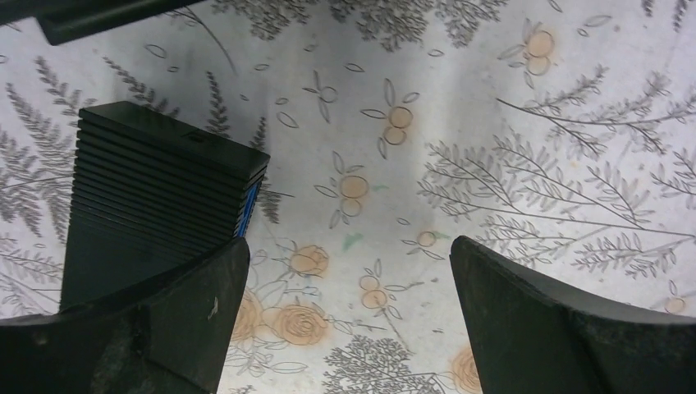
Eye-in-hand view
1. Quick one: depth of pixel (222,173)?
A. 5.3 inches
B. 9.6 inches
A.
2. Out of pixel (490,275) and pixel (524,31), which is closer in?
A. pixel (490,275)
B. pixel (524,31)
A.
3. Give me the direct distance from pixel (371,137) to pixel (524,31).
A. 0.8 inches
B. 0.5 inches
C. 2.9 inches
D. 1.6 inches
C.
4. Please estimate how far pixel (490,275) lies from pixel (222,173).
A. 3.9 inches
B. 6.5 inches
A.
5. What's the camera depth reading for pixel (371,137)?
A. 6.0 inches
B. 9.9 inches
A.
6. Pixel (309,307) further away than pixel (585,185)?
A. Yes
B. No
A.
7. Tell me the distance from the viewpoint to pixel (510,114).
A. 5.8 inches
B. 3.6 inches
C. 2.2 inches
A.
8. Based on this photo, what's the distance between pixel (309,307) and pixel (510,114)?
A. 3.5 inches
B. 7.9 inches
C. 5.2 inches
C.
